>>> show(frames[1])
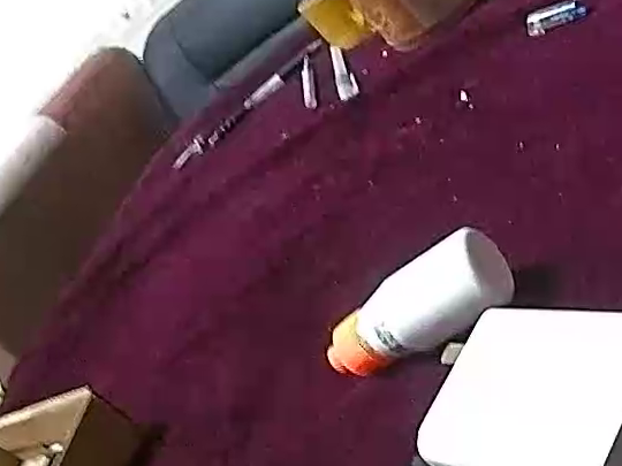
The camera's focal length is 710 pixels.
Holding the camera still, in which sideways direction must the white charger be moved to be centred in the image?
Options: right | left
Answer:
left
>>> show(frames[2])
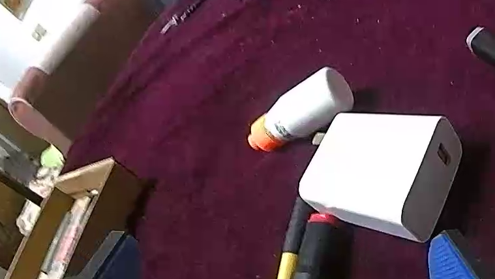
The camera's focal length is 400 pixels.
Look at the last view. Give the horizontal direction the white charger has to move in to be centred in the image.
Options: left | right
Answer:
left
